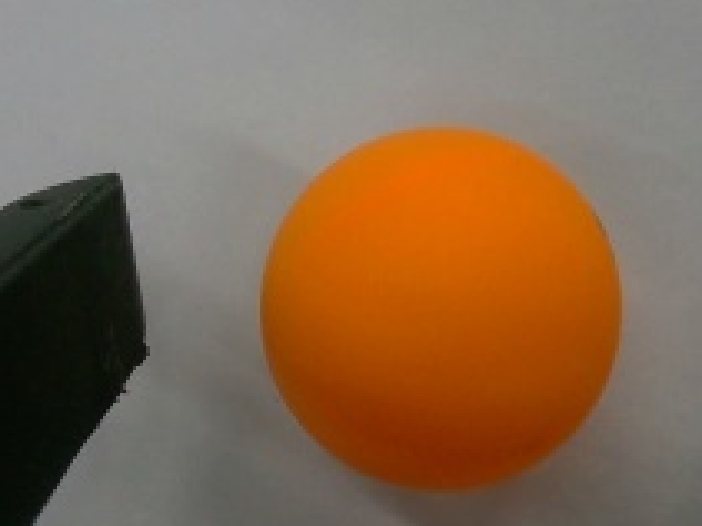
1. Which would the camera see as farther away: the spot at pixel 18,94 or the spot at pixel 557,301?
spot at pixel 18,94
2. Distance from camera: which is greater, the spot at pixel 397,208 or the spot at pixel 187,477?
spot at pixel 187,477
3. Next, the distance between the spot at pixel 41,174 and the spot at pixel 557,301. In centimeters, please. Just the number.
9.1
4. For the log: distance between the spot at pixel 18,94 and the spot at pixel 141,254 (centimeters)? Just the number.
3.9
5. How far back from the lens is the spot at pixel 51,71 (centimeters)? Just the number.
12.9
